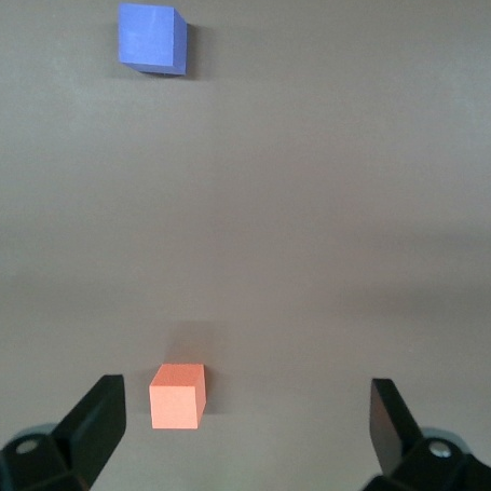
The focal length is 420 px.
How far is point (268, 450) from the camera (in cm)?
62.5
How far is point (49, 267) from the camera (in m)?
0.565
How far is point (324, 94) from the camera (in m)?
0.514
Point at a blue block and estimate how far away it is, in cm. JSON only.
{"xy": [152, 31], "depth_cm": 44.6}
